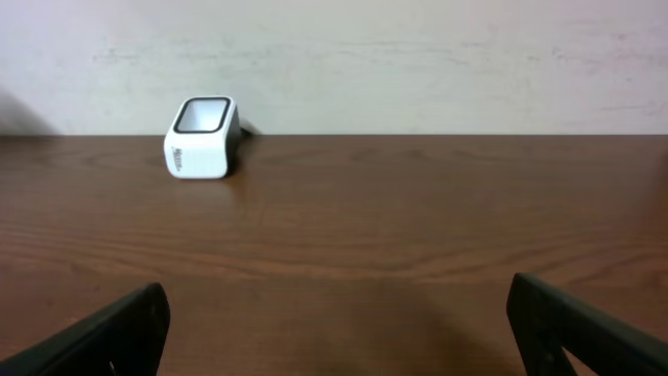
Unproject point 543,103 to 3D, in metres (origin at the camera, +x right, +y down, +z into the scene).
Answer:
(0.358, -0.139, 0.566)

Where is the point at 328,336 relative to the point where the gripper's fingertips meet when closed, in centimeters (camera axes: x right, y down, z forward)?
(-0.2, 8.3, 17.0)

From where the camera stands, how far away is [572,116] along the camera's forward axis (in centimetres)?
57.3

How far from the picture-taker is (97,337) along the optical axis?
0.221 ft

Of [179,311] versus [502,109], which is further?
[502,109]

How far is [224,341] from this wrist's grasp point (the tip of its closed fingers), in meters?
0.21

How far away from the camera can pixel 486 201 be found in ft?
1.37

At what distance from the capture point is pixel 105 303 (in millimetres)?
299

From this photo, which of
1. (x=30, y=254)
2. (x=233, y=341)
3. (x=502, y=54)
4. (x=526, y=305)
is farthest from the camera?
(x=502, y=54)

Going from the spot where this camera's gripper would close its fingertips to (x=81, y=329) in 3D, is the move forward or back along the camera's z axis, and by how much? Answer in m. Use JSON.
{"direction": "back", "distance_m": 0.025}

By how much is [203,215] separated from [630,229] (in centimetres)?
48.2

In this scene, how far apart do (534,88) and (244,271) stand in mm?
535

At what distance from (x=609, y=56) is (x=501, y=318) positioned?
494 mm

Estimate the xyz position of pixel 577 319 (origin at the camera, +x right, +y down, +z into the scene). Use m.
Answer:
(0.051, 0.027, 0.069)

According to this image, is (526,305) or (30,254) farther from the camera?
(30,254)

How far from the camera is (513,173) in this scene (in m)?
0.47

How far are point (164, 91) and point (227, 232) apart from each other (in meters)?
0.35

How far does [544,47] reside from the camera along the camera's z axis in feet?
1.71

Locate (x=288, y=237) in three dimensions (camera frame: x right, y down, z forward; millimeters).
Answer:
(-46, 56, 369)

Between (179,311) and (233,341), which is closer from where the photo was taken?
(233,341)

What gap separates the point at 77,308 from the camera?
295mm

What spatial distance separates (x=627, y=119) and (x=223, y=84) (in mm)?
692

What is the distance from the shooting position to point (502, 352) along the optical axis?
0.815ft

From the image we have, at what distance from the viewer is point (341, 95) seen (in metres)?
0.58

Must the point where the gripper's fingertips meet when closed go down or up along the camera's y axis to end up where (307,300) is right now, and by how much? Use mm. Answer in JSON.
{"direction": "down", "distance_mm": 65}

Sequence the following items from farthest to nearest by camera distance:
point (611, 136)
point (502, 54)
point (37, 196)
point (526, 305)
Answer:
point (611, 136) → point (502, 54) → point (37, 196) → point (526, 305)

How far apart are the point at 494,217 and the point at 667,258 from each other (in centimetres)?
15.5
